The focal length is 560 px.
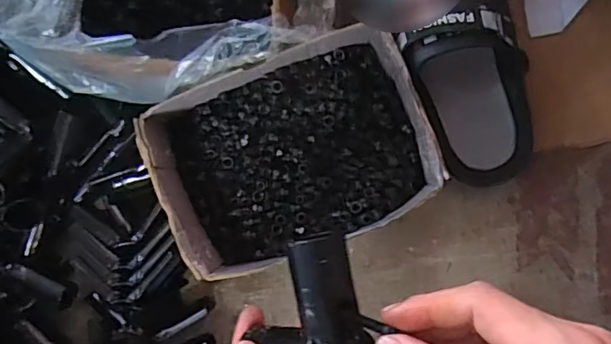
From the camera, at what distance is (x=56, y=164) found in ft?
1.505

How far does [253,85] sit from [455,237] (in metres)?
0.224

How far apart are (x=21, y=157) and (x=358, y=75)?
0.278 meters

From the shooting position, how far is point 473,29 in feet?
1.345

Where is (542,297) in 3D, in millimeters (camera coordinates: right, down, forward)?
(213, 112, 498)

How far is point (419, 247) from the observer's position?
19.91 inches

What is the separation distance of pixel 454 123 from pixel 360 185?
9.9 centimetres

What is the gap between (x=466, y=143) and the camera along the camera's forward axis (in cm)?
48.2

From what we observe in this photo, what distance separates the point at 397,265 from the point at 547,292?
0.135 m

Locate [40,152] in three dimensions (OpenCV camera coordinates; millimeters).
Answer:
(-214, -16, 448)

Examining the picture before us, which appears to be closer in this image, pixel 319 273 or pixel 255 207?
pixel 319 273

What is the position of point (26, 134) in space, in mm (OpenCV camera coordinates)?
(-222, -29, 441)

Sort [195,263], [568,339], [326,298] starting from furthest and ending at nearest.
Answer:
1. [195,263]
2. [326,298]
3. [568,339]

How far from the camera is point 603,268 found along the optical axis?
1.636 feet

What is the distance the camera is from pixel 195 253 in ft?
1.388

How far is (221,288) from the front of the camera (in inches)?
20.27

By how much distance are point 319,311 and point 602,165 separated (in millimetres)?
353

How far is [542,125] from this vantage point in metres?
0.501

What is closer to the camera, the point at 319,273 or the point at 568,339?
the point at 568,339

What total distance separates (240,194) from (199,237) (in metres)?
0.050

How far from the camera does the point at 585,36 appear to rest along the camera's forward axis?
49.8 cm

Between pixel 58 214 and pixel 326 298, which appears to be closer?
pixel 326 298

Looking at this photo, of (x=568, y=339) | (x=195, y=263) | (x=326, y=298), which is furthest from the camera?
(x=195, y=263)
